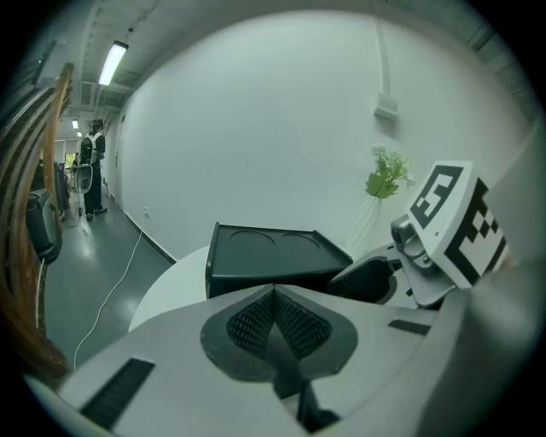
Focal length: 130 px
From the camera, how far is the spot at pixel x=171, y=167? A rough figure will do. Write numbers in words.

seven hundred ninety-six millimetres

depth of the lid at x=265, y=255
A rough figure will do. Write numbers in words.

two hundred one millimetres

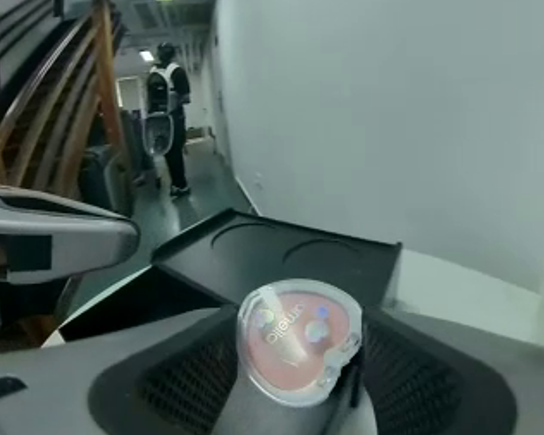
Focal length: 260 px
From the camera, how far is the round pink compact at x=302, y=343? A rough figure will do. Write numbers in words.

ninety-nine millimetres

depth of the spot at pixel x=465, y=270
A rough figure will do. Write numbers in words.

three hundred fourteen millimetres

